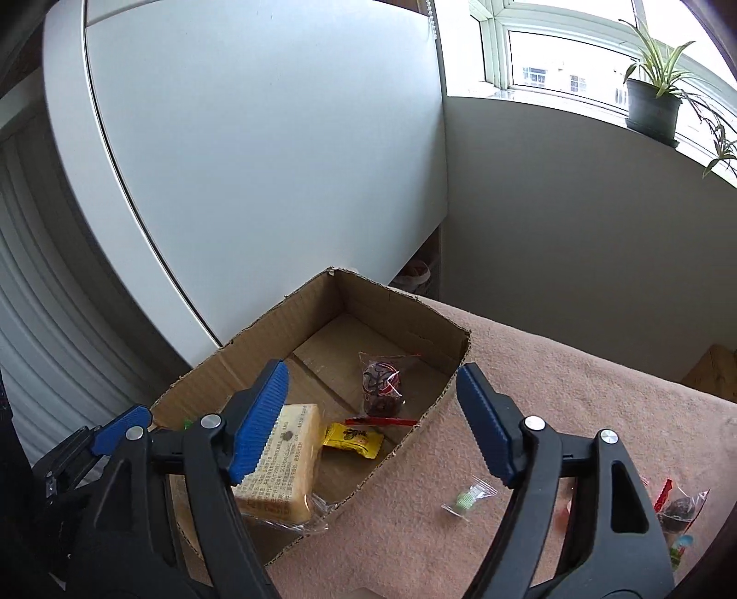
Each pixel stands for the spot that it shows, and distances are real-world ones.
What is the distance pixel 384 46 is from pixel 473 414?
1.595ft

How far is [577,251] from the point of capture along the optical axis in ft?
1.78

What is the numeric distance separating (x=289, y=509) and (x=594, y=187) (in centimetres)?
70.1

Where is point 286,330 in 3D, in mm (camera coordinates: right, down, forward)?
(-84, 40, 274)

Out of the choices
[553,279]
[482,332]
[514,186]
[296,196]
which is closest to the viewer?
[482,332]

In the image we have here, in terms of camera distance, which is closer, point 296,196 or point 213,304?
point 213,304

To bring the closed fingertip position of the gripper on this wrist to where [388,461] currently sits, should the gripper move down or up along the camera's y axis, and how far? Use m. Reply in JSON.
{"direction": "down", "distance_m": 0.064}

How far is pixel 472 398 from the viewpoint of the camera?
0.09 m

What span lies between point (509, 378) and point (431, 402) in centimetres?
7.7

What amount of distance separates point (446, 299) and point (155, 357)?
32.28 inches

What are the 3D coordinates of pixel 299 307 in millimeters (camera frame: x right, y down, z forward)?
(-71, 17, 276)

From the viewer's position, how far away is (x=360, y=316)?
30.5 cm

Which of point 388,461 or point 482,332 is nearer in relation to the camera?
point 388,461

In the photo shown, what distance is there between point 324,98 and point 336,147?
0.223ft

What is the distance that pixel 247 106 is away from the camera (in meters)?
0.21

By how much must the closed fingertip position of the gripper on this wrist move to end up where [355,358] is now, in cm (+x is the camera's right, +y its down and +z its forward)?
(-1.5, 3.0, 14.2)

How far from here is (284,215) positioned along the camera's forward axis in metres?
0.30

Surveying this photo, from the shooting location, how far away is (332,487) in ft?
0.60

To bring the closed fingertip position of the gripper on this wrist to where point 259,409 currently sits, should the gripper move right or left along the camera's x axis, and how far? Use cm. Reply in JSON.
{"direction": "left", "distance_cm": 3.8}

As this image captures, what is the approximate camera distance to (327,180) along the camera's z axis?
13.25 inches

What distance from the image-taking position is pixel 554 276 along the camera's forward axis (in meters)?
0.62

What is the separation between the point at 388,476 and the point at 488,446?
0.15 meters

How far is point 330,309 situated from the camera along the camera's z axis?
30.6cm

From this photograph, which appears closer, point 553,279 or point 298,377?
point 298,377

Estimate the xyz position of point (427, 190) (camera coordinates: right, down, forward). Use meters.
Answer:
(0.125, -0.215, 0.580)

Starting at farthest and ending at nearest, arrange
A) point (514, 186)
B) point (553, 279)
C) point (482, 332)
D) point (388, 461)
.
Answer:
point (553, 279), point (514, 186), point (482, 332), point (388, 461)

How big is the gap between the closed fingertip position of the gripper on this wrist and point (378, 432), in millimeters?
113
